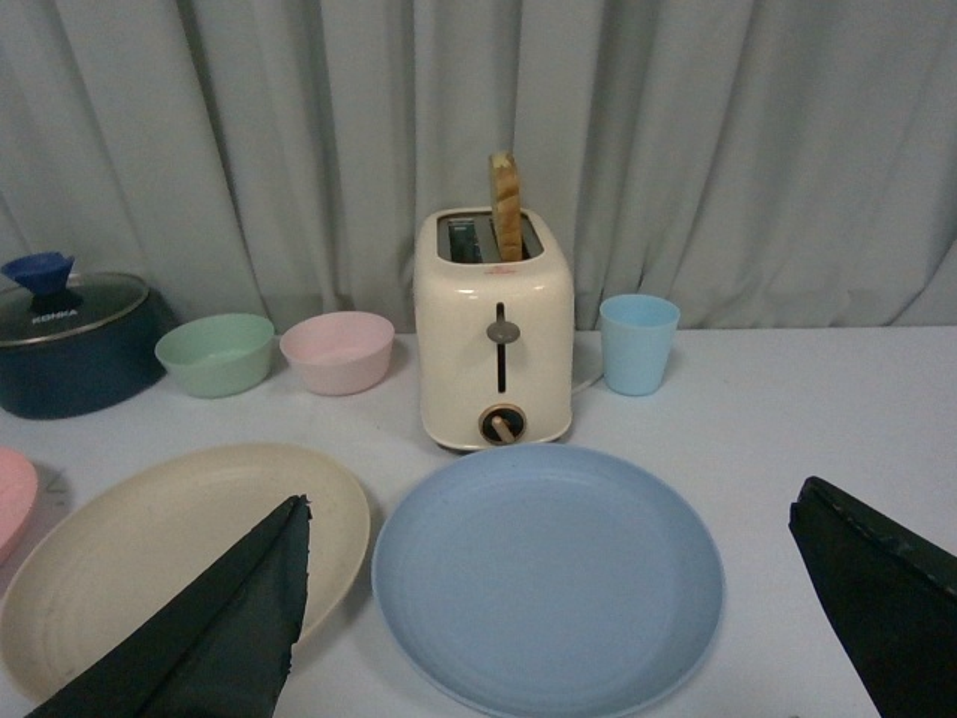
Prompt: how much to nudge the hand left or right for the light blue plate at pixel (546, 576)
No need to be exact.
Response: right 4 centimeters

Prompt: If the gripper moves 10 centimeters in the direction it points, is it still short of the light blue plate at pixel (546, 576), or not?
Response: yep

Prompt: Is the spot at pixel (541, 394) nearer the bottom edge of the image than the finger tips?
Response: nope

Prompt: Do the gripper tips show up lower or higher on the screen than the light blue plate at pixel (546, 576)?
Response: higher

